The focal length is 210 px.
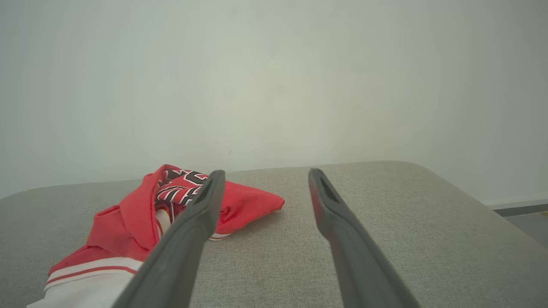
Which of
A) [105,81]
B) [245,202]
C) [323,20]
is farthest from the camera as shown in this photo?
[105,81]

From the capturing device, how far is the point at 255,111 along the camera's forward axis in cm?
59.2

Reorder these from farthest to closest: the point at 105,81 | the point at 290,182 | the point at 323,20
the point at 105,81 > the point at 323,20 > the point at 290,182

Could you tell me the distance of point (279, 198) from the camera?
0.288 m

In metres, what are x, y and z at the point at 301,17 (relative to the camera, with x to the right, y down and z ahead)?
(0.063, -0.374, 0.505)

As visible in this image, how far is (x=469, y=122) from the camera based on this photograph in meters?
0.599

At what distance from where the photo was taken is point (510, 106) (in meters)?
0.578

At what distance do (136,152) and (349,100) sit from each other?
25.64 inches

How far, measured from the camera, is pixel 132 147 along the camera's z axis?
633 mm

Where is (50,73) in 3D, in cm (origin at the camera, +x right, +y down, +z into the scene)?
(-63.6, -27.3, 55.0)

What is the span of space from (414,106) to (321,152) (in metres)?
0.287

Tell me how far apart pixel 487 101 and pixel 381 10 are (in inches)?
16.05

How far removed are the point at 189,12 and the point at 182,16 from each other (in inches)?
0.80

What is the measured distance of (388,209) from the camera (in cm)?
31.3

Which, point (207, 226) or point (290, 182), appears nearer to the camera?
point (207, 226)

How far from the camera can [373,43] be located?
1.723 feet

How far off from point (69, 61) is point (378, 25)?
824 mm

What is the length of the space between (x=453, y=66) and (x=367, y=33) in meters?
0.256

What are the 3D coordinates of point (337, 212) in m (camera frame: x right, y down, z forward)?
(0.024, 0.016, 0.081)

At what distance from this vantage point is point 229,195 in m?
0.264

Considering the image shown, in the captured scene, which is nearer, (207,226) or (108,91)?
(207,226)

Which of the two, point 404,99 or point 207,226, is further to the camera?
point 404,99

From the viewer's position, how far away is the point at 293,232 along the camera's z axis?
0.279m
